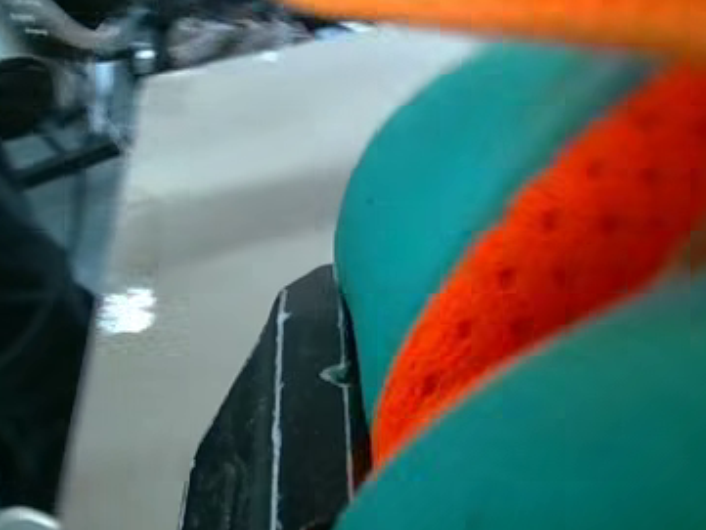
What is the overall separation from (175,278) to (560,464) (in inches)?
15.72

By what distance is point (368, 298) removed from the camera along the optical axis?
0.240 feet

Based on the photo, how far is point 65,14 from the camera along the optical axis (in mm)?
403

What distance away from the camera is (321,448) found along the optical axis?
64mm

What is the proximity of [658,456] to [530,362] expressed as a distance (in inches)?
0.42

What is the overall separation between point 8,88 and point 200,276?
5.81 inches

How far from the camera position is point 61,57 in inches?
16.31

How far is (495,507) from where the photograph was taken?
52 millimetres

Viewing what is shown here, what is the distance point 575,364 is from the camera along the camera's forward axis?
0.180ft

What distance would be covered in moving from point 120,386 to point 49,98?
6.64 inches

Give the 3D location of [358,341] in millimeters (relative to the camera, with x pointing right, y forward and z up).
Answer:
(0, 73, -7)

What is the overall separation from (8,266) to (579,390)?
830 millimetres

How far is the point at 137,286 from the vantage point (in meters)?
0.434

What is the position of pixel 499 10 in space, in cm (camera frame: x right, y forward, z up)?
(1.1, 5.6, 1.9)

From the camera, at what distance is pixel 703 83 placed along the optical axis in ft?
0.203

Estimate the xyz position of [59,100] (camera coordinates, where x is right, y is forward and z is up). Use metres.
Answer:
(-0.168, 0.426, 0.094)

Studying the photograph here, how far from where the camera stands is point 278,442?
0.065 m
